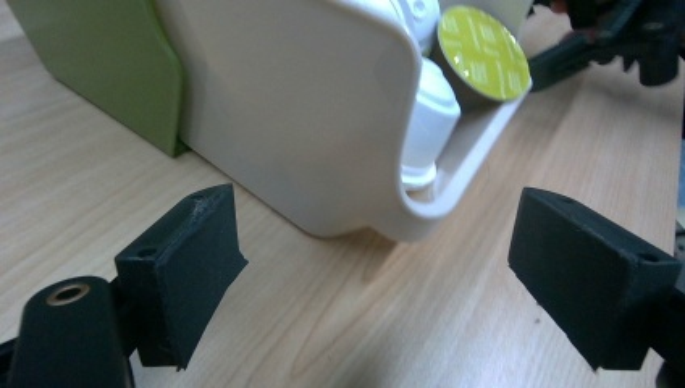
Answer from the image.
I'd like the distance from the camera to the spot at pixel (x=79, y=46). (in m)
0.174 m or so.
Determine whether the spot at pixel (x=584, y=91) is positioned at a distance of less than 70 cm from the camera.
Yes.
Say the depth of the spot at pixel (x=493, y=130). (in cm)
Roughly 15.3 cm from the viewpoint.
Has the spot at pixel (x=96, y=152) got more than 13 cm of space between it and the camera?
Yes.
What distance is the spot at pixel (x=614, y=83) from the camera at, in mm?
Roughly 315 mm from the viewpoint.
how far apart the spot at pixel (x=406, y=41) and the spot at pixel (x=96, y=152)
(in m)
About 0.188 m apart.
